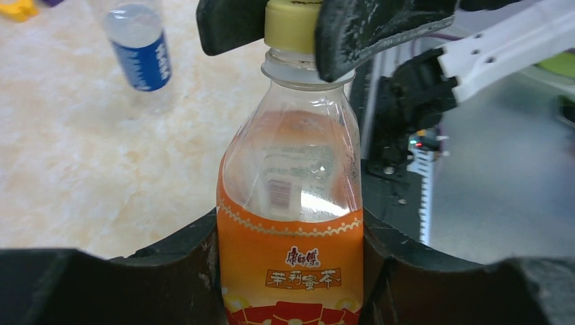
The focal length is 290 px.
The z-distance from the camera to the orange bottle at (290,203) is 9.0 centimetres.
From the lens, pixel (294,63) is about 8.8 centimetres away.
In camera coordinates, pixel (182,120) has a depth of 42.7 centimetres.
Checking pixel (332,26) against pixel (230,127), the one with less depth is pixel (332,26).
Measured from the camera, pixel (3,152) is 35.8 centimetres away.
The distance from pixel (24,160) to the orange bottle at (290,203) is 42.8 centimetres.
